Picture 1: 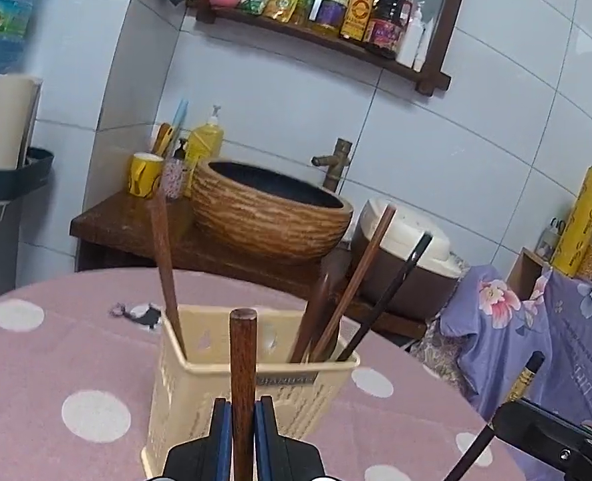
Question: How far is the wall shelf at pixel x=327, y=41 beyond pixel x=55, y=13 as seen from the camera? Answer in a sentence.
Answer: The wall shelf at pixel x=327, y=41 sits deeper in the scene than pixel x=55, y=13, by 0.346 meters.

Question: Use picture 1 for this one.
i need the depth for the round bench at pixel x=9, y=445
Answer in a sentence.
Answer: Relative to the camera, the round bench at pixel x=9, y=445 sits at a depth of 0.254 meters.

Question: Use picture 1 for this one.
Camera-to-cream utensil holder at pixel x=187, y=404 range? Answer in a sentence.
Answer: The cream utensil holder at pixel x=187, y=404 appears at a camera distance of 0.238 meters.

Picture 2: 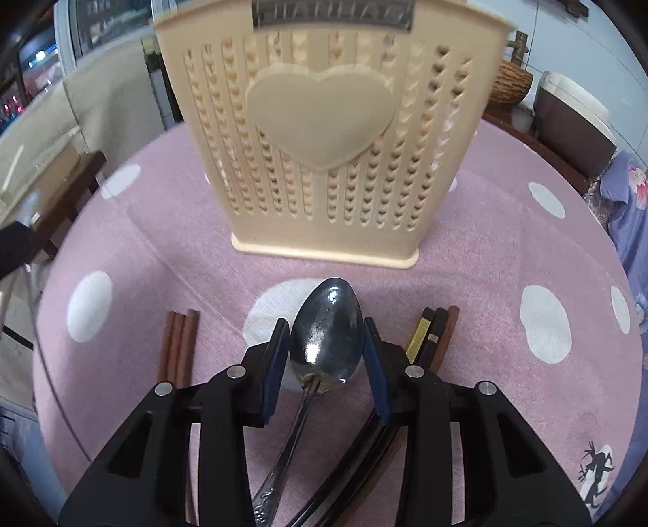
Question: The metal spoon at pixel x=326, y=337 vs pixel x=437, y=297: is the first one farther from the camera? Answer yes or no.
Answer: No

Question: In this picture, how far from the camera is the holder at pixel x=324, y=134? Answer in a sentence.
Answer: In camera coordinates, the holder at pixel x=324, y=134 has a depth of 0.092 meters.

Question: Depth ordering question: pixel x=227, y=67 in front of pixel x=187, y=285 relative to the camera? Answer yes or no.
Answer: Yes

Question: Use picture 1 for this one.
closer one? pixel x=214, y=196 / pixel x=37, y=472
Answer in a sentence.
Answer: Looking at pixel x=214, y=196 and pixel x=37, y=472, the camera sits closer to pixel x=37, y=472.

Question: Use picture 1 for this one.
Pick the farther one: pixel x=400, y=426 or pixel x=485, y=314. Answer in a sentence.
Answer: Of pixel x=400, y=426 and pixel x=485, y=314, the more distant from the viewpoint is pixel x=485, y=314.

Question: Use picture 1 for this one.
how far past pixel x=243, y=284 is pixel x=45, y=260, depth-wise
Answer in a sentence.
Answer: The offset in depth of pixel x=45, y=260 relative to pixel x=243, y=284 is 0.124 meters.

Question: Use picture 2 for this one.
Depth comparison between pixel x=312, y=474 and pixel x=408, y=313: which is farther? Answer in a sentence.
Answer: From the camera's viewpoint, the farther of pixel x=312, y=474 and pixel x=408, y=313 is pixel x=408, y=313.

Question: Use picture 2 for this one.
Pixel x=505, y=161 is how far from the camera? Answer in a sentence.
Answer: The scene depth at pixel x=505, y=161 is 0.265 meters.

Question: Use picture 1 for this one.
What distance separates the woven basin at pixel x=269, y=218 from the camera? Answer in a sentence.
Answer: The picture puts the woven basin at pixel x=269, y=218 at a depth of 0.804 meters.

